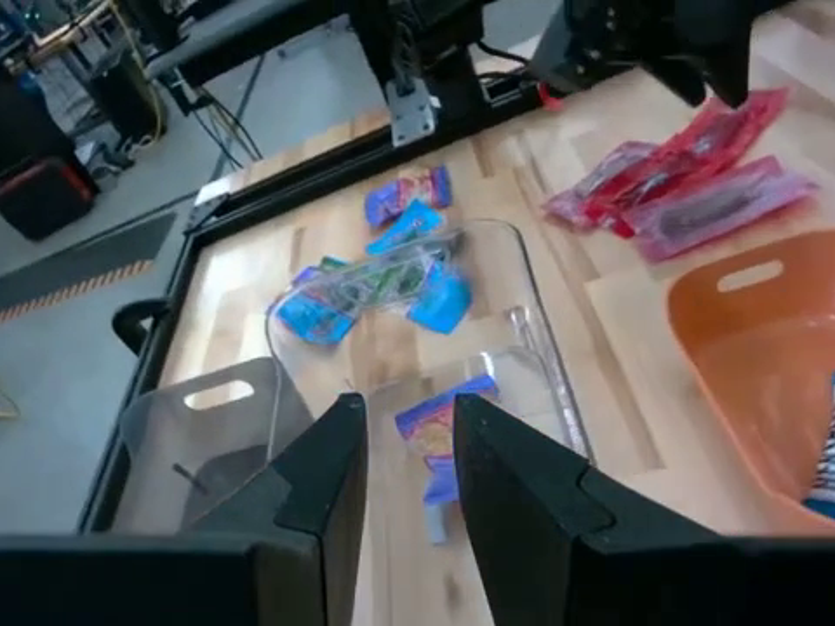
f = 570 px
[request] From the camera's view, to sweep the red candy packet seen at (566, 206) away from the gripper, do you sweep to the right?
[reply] yes
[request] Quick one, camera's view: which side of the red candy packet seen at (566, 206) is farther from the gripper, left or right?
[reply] right
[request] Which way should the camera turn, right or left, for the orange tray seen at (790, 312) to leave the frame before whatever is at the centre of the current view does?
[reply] left
